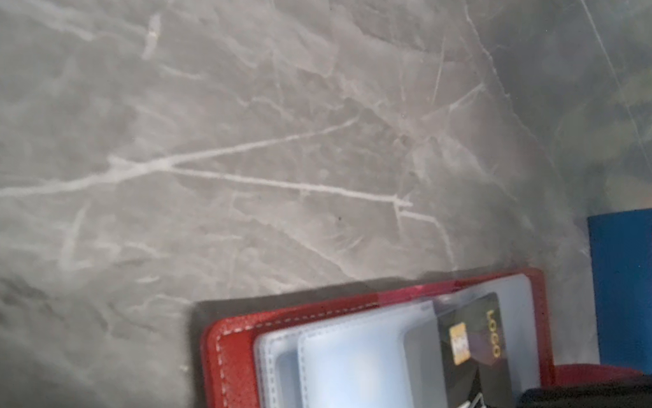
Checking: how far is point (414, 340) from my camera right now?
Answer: The camera is 118mm from point (414, 340).
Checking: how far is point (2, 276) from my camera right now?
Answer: The camera is 66mm from point (2, 276).
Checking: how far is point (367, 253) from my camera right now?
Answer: The camera is 124mm from point (367, 253).
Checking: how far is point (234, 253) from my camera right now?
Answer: The camera is 96mm from point (234, 253).
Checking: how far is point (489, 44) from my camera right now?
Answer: The camera is 189mm from point (489, 44).
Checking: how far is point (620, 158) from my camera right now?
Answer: The camera is 267mm from point (620, 158).
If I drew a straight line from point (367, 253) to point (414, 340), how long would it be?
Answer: Just about 26mm.
